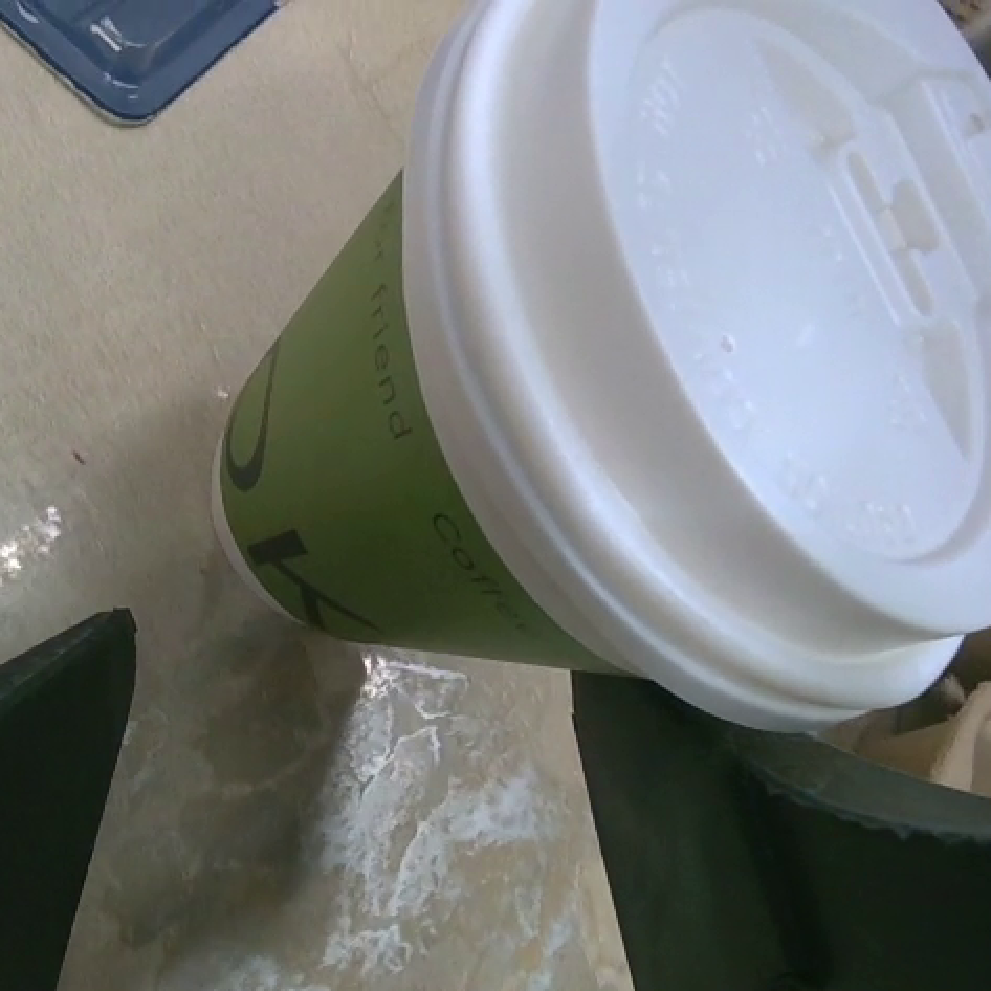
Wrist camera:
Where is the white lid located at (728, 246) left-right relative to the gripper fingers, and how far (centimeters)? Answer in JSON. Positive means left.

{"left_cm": -3.8}

